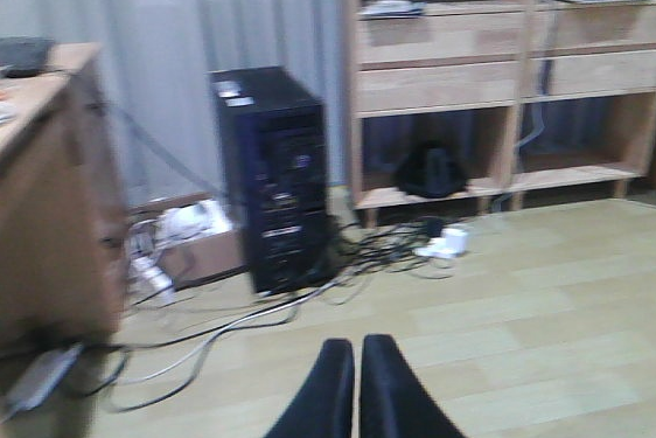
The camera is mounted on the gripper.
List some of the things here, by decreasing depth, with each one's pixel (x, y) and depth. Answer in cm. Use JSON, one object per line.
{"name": "black bag", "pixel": [428, 172], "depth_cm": 213.6}
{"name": "black cable", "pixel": [140, 133], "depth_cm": 211.0}
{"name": "white power adapter", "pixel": [453, 243], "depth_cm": 199.9}
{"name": "cardboard box", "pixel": [200, 259], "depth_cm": 187.4}
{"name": "white power adapter", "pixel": [161, 284], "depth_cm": 180.5}
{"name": "black cable", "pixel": [126, 352], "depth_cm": 157.6}
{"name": "black electronic device", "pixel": [272, 129], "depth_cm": 157.0}
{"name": "black cable", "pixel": [204, 353], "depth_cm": 156.6}
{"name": "white power strip", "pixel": [41, 377], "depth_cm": 145.3}

